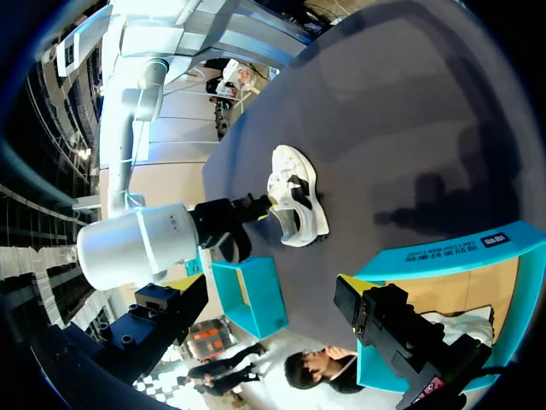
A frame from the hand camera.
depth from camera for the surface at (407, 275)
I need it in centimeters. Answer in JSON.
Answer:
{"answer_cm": 18.4}
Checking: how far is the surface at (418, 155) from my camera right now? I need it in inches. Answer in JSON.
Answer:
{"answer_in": 10.0}
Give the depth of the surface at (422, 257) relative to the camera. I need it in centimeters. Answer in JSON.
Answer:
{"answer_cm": 20.7}
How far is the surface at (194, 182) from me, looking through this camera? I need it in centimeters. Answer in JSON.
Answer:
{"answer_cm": 226.7}
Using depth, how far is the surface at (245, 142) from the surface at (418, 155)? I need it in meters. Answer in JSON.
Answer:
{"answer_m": 0.655}
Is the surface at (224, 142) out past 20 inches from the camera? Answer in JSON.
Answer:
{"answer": true}
